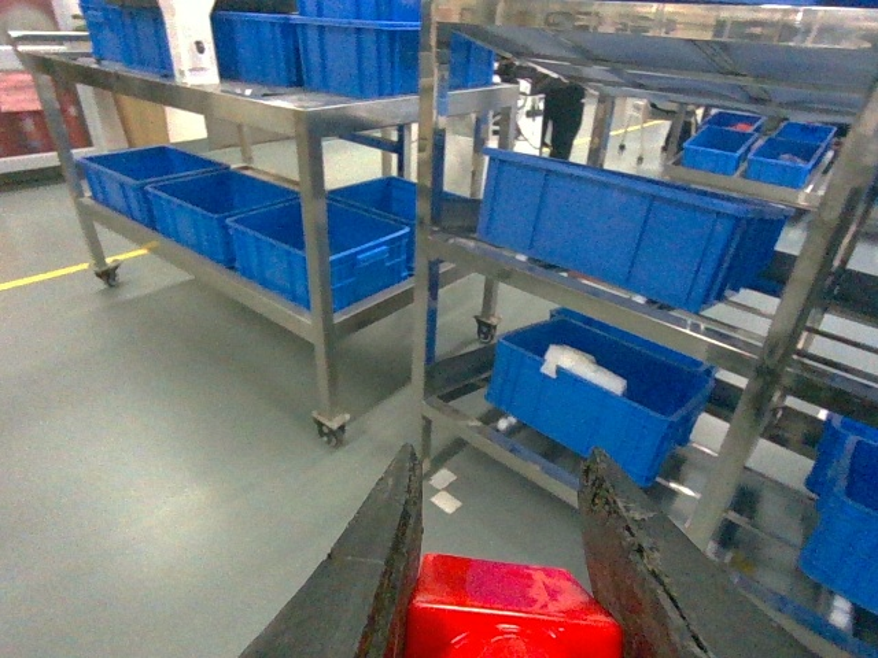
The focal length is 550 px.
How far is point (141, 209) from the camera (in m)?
1.862
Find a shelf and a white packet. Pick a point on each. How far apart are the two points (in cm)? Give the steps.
Shelf: pixel (428, 247), depth ≈ 111.4 cm
White packet: pixel (583, 368), depth ≈ 116.0 cm
Gap across the image ≈ 40.8 cm
Depth gap = 116.0 - 111.4 = 4.6 cm
Total distance = √(gap across the image² + depth gap²) = √(40.8² + 4.6²) = 41.1 cm
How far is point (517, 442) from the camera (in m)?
1.297
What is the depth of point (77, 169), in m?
2.113
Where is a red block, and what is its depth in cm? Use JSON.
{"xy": [511, 621], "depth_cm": 7.9}
